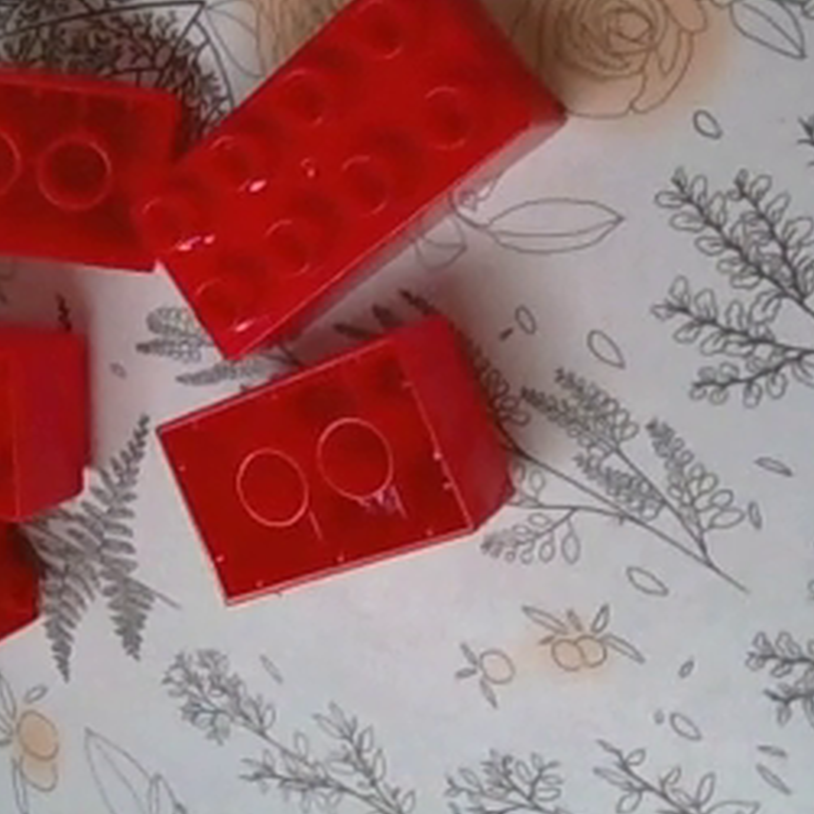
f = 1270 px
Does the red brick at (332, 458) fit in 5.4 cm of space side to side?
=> Yes.
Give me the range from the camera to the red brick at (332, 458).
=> The camera sees the red brick at (332, 458) at a depth of 19.7 cm.
